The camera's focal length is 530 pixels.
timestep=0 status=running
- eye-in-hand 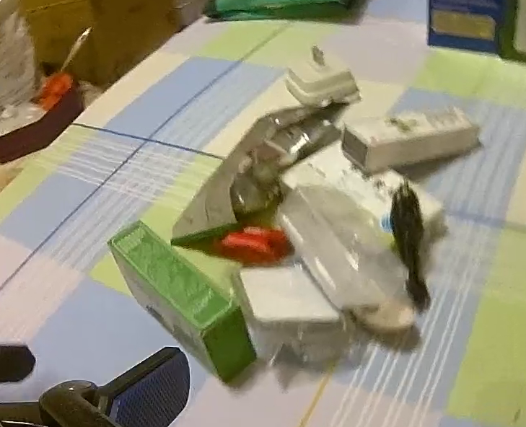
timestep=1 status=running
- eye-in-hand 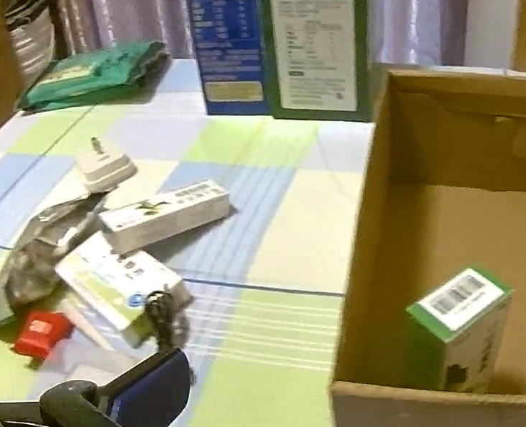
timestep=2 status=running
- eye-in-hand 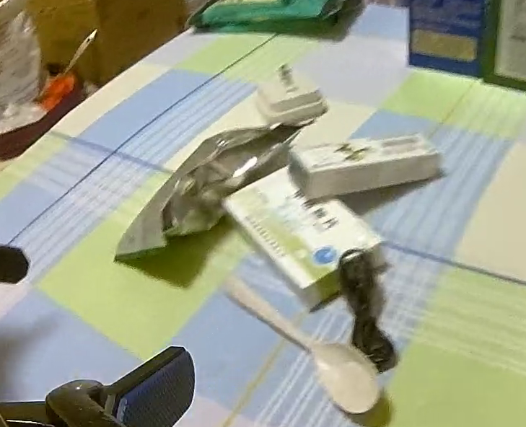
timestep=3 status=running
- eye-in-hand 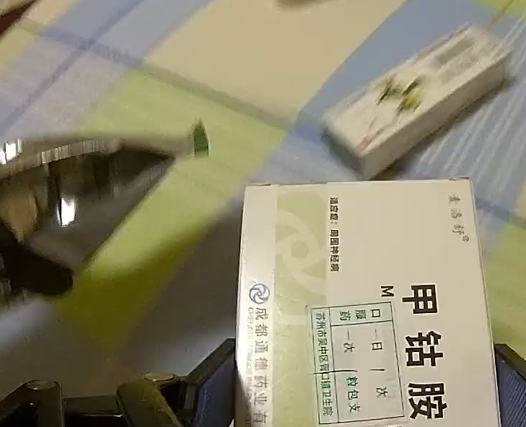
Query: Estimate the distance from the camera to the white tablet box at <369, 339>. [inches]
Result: 5 inches or so.
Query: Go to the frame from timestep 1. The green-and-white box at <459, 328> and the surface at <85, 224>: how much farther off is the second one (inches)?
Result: Just about 10 inches.
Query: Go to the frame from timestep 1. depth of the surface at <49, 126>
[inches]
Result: It's 30 inches away.
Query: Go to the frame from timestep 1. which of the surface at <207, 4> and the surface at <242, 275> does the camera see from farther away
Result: Farther: the surface at <207, 4>
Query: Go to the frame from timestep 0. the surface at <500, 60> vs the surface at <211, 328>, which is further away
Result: The surface at <500, 60> is the farther one.
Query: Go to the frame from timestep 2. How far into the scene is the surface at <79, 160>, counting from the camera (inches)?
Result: That's 22 inches.
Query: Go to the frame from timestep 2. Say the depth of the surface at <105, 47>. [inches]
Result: The camera is 51 inches from the surface at <105, 47>.
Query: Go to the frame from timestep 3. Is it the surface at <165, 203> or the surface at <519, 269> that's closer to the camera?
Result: The nearer one is the surface at <519, 269>.
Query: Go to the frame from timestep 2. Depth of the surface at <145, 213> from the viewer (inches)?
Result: Close to 16 inches.
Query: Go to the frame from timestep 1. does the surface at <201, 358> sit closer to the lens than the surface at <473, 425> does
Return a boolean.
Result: False
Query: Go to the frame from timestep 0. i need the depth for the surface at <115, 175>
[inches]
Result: Looks like 21 inches.
